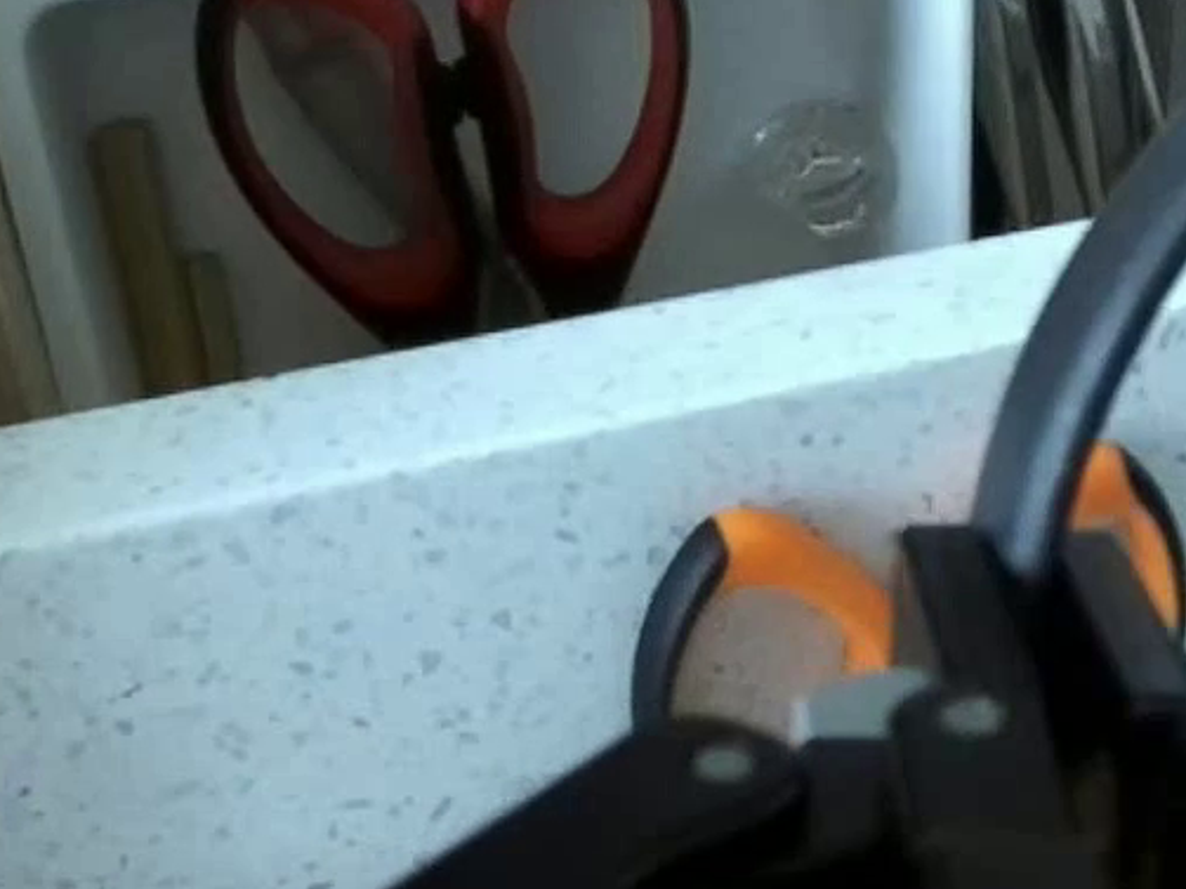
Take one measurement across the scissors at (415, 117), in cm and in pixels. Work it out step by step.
True size: about 9.1 cm
Edge pixels: (223, 161), (688, 57)
Size in the image = sqrt((688 - 223)^2 + (161 - 57)^2) = 476 px
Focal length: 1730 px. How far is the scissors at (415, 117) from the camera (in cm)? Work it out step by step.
Distance = focal length * true size / size in the image = 1730 * 9.1 / 476 = 33.1 cm
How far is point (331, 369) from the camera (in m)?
0.26
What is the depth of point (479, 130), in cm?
33.6
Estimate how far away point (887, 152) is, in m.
0.39
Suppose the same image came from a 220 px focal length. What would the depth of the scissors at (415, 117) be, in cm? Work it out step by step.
Distance = focal length * true size / size in the image = 220 * 9.1 / 476 = 4.2 cm
